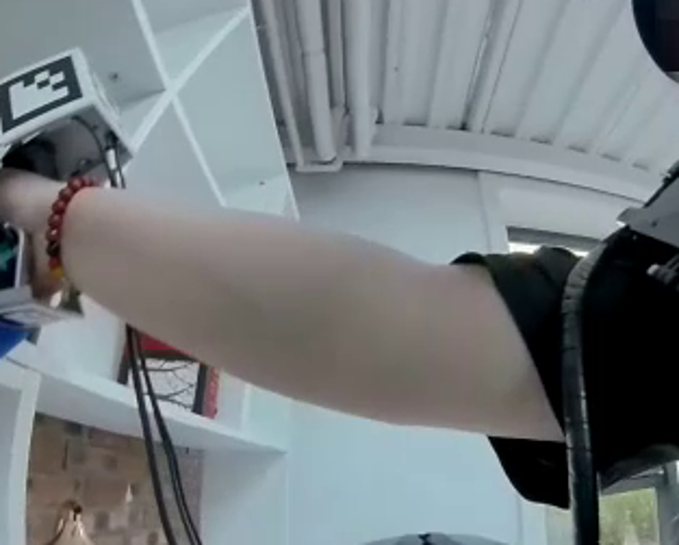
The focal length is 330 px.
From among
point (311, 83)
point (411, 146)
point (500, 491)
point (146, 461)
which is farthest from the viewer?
point (411, 146)

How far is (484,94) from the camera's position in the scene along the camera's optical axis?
157.1 cm

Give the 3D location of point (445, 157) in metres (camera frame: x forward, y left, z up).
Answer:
(1.703, -0.523, 0.618)

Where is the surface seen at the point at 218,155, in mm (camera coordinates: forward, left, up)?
(820, 290, 286)

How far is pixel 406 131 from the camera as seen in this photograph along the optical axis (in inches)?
70.05

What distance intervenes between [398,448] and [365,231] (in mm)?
971

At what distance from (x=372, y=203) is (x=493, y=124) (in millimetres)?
821

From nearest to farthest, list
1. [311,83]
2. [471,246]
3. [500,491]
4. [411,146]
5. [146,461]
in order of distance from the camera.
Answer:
[146,461] < [500,491] < [311,83] < [471,246] < [411,146]

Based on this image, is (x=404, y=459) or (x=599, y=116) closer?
(x=404, y=459)

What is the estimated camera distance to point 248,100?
0.71m

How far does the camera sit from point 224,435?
487 millimetres

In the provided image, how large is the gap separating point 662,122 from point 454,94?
47.60 inches

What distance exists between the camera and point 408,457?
96.1cm

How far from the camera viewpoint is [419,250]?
147.2 centimetres

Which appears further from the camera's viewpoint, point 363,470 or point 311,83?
point 311,83

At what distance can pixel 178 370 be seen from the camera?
0.51 m

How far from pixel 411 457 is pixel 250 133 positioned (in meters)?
1.04

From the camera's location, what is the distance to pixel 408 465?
3.098ft

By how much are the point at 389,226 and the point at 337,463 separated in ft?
3.48

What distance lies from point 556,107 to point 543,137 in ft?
0.68

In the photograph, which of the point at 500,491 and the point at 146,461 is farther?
the point at 500,491

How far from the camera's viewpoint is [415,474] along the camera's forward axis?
36.36 inches

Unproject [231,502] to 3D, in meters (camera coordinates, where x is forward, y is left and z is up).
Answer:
(0.714, 0.314, -0.566)
